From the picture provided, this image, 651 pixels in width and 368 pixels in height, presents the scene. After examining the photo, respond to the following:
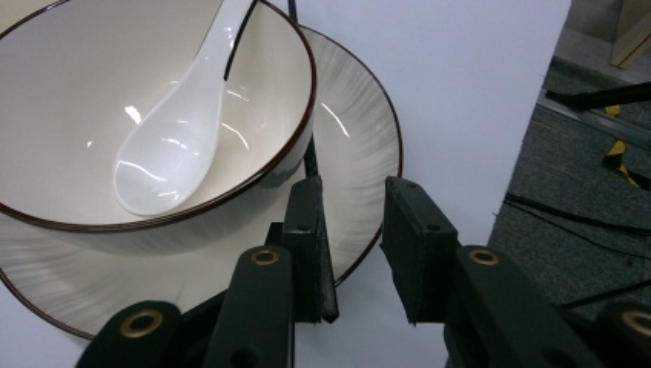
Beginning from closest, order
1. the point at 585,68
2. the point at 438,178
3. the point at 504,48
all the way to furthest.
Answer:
the point at 438,178, the point at 504,48, the point at 585,68

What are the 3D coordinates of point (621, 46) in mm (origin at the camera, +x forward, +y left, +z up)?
(1287, -1148, 532)

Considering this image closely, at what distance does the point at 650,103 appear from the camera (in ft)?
3.83

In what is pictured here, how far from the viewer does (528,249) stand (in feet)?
2.84

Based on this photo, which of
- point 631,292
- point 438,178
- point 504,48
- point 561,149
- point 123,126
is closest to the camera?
point 123,126

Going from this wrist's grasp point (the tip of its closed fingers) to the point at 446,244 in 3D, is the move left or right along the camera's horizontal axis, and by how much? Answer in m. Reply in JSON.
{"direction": "right", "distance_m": 0.017}

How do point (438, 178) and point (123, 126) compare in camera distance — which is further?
point (438, 178)

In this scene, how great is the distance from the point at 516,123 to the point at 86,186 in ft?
0.74

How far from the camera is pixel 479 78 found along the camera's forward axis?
0.22m

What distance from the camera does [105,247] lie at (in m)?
0.10

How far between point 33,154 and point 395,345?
0.16m

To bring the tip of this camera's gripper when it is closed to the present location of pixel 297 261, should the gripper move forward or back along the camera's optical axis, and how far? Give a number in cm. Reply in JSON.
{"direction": "back", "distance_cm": 3.9}

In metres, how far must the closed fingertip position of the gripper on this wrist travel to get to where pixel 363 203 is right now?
0.05

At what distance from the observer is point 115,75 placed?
148 millimetres

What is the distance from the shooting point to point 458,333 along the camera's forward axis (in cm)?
6.8

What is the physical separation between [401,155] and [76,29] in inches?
5.79

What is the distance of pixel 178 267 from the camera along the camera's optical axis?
0.471 feet

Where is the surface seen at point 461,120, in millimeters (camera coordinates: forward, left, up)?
(198, -81, 38)

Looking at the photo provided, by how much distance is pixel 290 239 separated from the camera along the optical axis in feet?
0.24

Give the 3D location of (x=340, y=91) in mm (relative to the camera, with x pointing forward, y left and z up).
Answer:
(183, -8, 51)

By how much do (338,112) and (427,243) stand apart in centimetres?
12.4

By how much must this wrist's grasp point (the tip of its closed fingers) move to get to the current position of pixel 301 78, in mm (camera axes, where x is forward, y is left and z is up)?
(18, 18, 48)

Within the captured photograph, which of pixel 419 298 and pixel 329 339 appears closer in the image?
pixel 419 298

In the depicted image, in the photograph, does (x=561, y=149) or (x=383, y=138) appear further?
(x=561, y=149)

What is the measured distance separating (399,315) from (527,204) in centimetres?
95.6

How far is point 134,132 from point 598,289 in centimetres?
105.6

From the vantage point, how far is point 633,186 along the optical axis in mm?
984
